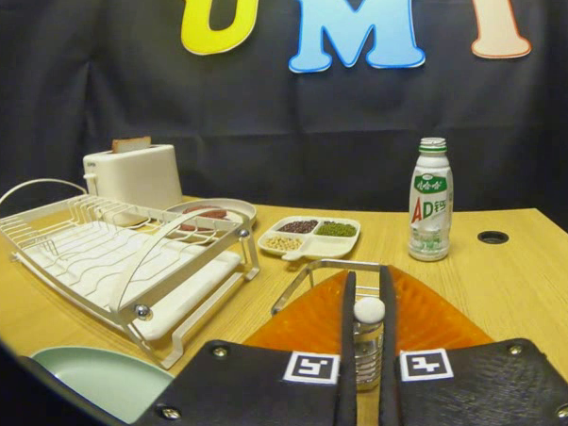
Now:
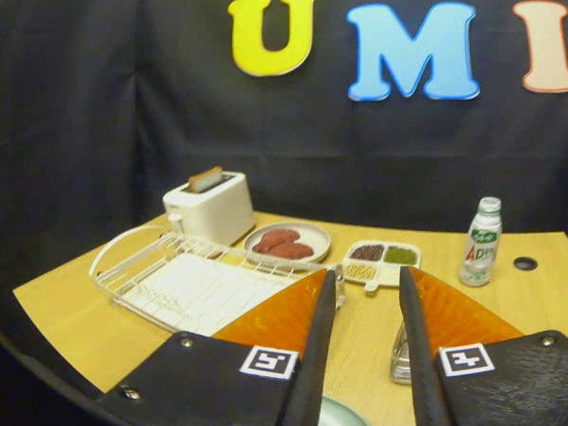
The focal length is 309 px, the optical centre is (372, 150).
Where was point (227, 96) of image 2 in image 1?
[172, 77]
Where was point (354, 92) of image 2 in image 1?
[294, 64]
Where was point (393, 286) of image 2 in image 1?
[320, 261]
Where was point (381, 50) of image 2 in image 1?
[323, 22]
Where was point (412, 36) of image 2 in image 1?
[355, 8]
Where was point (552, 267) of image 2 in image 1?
[528, 239]
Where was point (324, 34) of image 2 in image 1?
[268, 11]
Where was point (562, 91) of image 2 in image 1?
[514, 57]
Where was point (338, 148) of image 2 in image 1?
[276, 124]
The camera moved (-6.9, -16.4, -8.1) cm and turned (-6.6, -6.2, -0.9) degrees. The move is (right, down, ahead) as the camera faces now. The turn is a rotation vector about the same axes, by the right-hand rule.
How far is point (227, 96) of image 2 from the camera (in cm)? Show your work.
Same point in image 1: (172, 77)
Lens distortion: too large to triangulate
Estimated depth ≈ 87.7 cm
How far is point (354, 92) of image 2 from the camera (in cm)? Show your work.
Same point in image 1: (294, 64)
Lens distortion: too large to triangulate
Estimated depth ≈ 82.7 cm
